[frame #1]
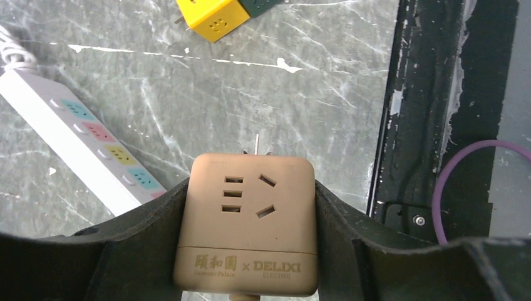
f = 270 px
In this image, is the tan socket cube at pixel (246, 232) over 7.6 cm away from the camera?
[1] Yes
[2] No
[1]
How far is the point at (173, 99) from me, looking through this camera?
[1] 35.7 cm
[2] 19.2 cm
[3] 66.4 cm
[1]
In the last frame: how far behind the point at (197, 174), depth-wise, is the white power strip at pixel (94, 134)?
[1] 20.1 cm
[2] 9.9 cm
[1]
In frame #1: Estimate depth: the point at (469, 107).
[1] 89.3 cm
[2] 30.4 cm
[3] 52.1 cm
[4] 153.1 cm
[2]
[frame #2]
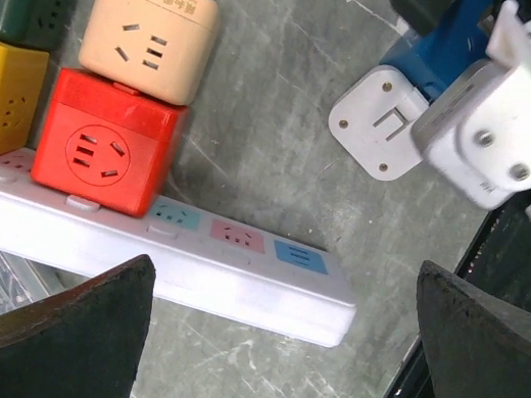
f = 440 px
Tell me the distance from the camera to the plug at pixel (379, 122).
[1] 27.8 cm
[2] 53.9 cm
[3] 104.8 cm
[1]
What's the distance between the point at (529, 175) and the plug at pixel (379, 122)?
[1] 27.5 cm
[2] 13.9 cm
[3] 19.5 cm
[2]
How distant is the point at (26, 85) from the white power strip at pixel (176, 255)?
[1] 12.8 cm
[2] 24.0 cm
[1]
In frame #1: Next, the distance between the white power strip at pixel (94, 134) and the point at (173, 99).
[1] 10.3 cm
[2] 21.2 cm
[1]
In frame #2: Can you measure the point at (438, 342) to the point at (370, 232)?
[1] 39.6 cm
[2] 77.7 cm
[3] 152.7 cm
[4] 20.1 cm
[4]
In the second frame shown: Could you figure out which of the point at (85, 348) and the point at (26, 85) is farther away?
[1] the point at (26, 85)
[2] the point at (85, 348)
[1]
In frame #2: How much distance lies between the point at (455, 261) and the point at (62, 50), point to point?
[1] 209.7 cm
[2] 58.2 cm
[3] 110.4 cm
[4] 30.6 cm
[4]
